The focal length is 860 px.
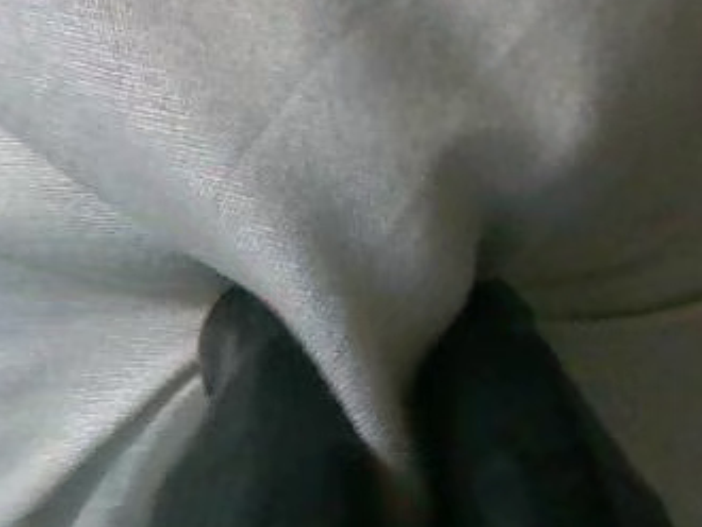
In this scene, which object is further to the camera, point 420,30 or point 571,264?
point 571,264

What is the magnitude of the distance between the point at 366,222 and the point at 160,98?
0.058 feet

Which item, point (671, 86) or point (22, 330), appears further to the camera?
point (22, 330)

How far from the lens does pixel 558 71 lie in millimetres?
66

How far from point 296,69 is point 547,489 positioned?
34mm

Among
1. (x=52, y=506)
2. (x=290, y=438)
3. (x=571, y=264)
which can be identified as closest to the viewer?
(x=290, y=438)

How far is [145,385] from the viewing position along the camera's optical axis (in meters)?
0.102

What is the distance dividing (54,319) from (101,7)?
0.048m

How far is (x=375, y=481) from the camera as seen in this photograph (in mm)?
62

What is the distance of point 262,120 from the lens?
0.062 m

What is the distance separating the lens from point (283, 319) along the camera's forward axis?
0.210ft

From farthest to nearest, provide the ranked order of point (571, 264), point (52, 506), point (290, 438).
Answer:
point (52, 506)
point (571, 264)
point (290, 438)

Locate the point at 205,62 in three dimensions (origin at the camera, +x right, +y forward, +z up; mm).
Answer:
(-11, 62, 15)

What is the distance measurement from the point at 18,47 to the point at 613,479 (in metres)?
0.055

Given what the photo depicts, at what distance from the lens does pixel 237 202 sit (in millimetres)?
62

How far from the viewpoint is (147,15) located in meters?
0.063

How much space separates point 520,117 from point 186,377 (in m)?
0.052

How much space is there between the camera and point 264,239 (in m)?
0.062

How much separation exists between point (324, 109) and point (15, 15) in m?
0.026

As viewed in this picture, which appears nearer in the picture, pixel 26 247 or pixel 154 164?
pixel 154 164

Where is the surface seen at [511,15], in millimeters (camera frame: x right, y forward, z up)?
(12, 65, 18)

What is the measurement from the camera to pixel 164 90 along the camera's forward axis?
0.062 meters

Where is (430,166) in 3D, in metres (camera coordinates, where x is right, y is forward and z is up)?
(0.006, 0.064, 0.007)
